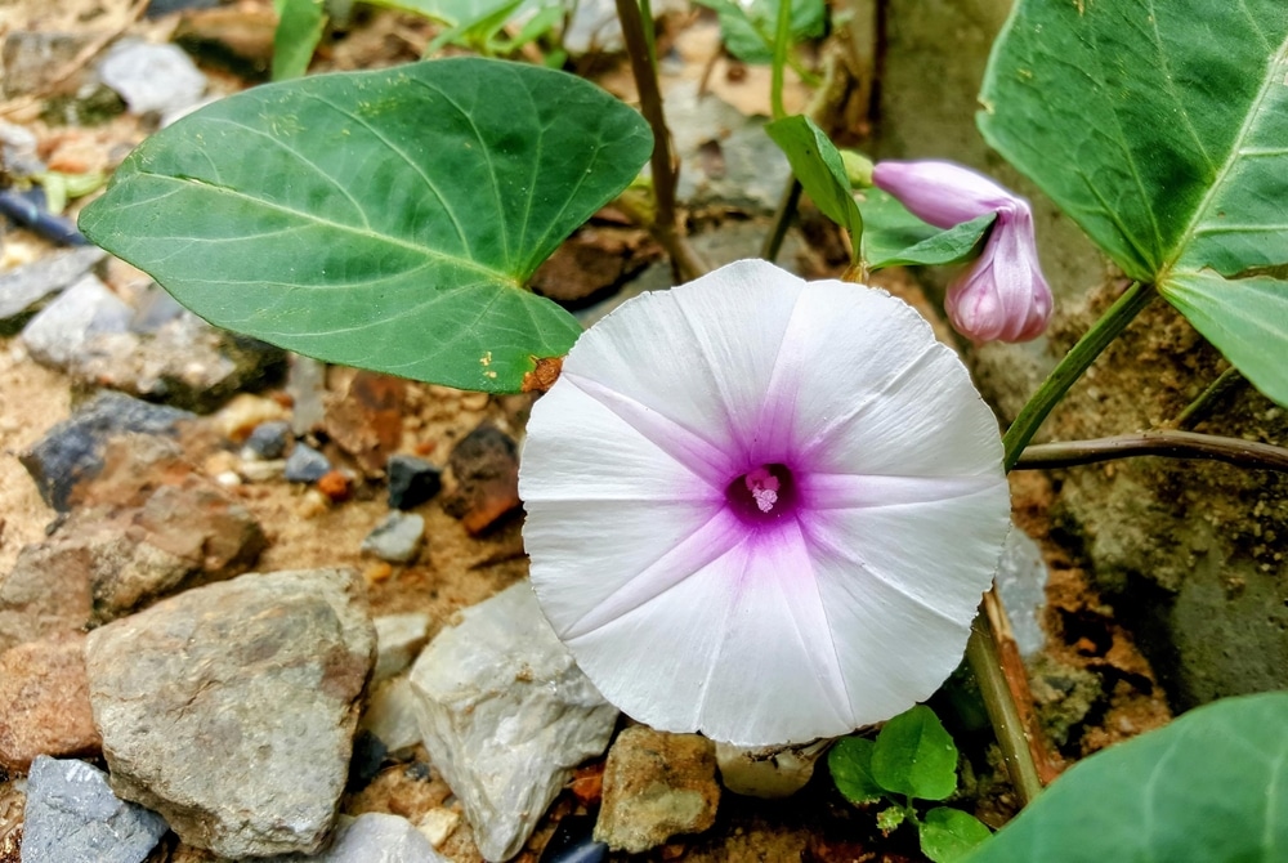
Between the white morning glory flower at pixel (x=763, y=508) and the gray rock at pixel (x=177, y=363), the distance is 15.9 centimeters.
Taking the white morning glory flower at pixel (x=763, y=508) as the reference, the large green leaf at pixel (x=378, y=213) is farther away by 3.8 centimeters.
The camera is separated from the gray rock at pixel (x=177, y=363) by 30.4 centimeters.
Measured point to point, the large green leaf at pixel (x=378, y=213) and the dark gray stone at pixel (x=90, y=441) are 9.0 centimeters apart.
